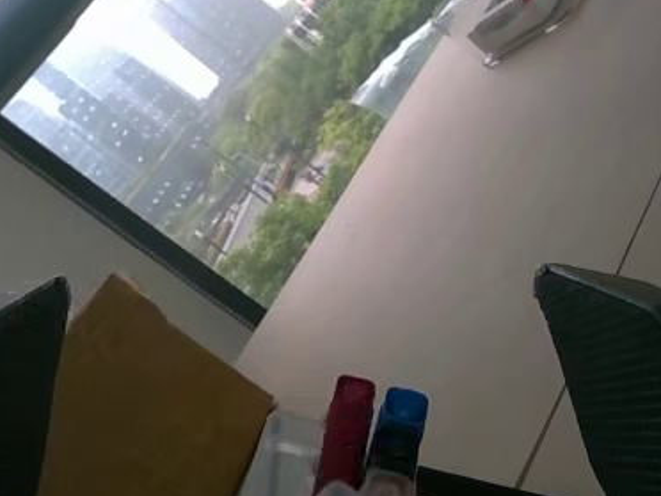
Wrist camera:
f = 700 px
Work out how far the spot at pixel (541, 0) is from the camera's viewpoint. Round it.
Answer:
50 cm.
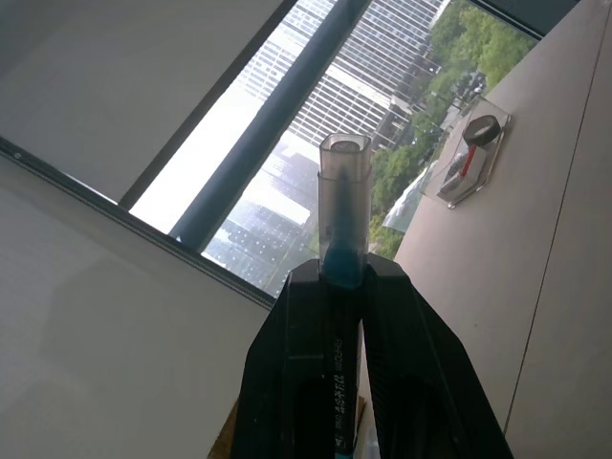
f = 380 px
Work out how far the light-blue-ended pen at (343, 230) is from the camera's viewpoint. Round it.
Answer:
8 cm.
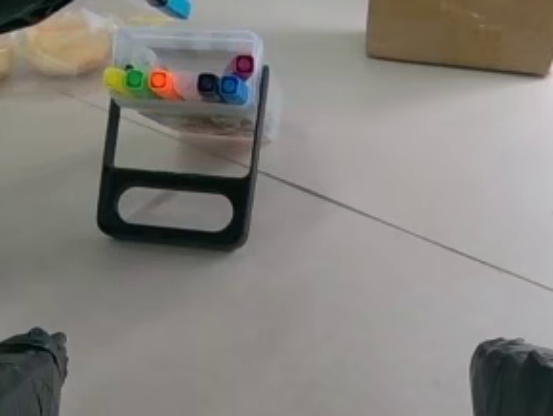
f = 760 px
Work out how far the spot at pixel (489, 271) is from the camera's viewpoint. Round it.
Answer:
35 cm.
